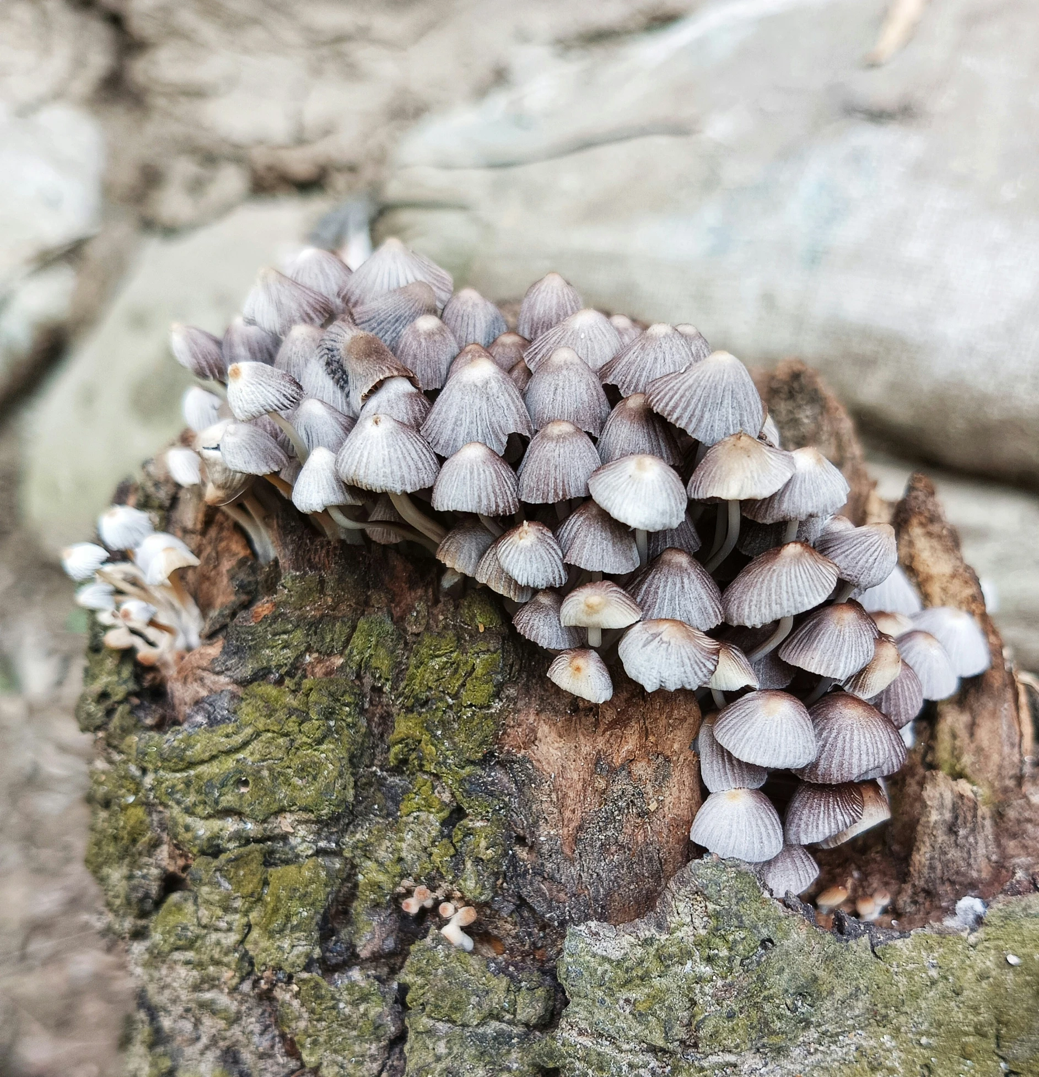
Judging by eye, the bell-shaped mushroom cap at (710, 398) is 12.6 cm from the camera.
The mushroom cluster at (588, 517) lies at a distance from the mushroom cap with radial grooves at (779, 585) of about 2.0 cm.
The scene depth at the brown-tipped mushroom cap at (477, 409) is 12.9 cm.
The z-distance from the camera to the mushroom cap with radial grooves at (779, 585) is 12.6 cm.
The range from the camera to the spot at (485, 643) is 13.9 cm.
The distance from the brown-tipped mushroom cap at (477, 409) to the bell-shaped mushroom cap at (710, 398) is 2.3 cm.
The distance separating the spot at (485, 643) and the mushroom stem at (729, 537) is roughly 2.9 cm.
